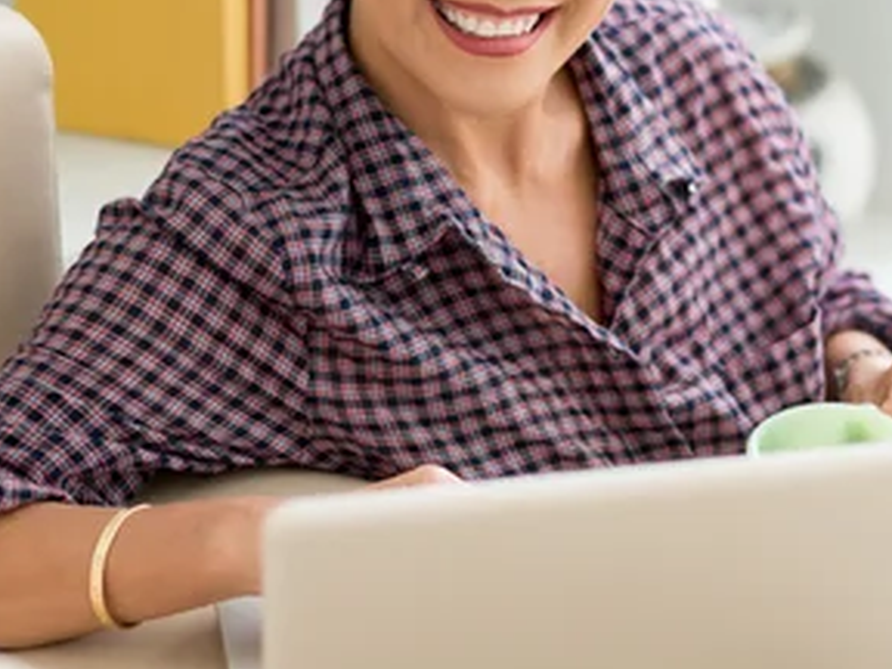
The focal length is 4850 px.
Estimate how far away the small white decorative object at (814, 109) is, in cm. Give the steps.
Opposite edges: (745, 4), (864, 214)
Physical span ≈ 24.3 cm
Span in the image = sqrt((864 - 745)^2 + (214 - 4)^2) = 241 px
Distance = focal length * physical span / span in the image = 4850 * 24.3 / 241 = 489.0 cm
